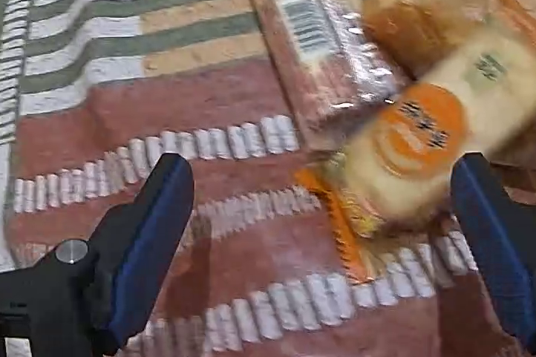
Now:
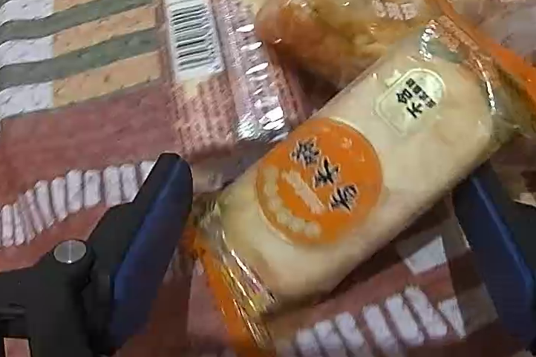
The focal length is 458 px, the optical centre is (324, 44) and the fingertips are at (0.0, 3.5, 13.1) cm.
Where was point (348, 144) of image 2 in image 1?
[443, 101]
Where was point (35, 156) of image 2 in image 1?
[127, 119]
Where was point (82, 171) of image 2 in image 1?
[175, 132]
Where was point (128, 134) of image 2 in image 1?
[217, 104]
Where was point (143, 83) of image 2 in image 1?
[230, 61]
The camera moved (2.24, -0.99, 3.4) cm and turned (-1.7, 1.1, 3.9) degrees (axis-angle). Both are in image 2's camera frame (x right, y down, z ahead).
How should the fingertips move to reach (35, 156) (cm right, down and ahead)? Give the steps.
Match in image 1: (127, 119)
Lens distortion: too large to triangulate
Depth ~ 13.6 cm
Right of the camera ~ -10.3 cm
Down from the camera ~ 4.0 cm
Offset = (right, down, depth) - fingertips = (-10.3, 4.0, 13.6) - (0.0, 3.5, 13.1) = (-10.3, 0.5, 0.5) cm
Would the fingertips close on that exact spot? no
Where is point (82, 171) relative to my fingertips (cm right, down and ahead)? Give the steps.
Match in image 1: (175, 132)
Lens distortion: too large to triangulate
Depth ~ 13.4 cm
Right of the camera ~ -8.1 cm
Down from the camera ~ 4.3 cm
Offset = (right, down, depth) - fingertips = (-8.1, 4.3, 13.4) - (0.0, 3.5, 13.1) = (-8.1, 0.8, 0.3) cm
Would the fingertips close on that exact spot? no
